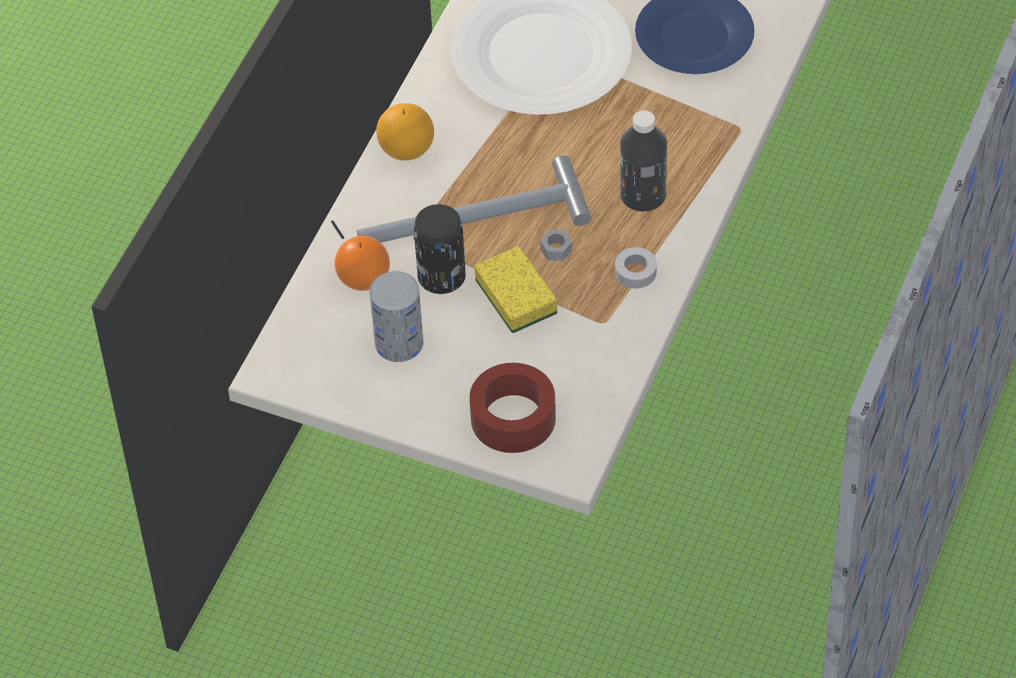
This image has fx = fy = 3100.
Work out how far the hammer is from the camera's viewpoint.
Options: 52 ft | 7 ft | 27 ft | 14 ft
14 ft

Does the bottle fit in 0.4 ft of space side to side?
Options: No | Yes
Yes

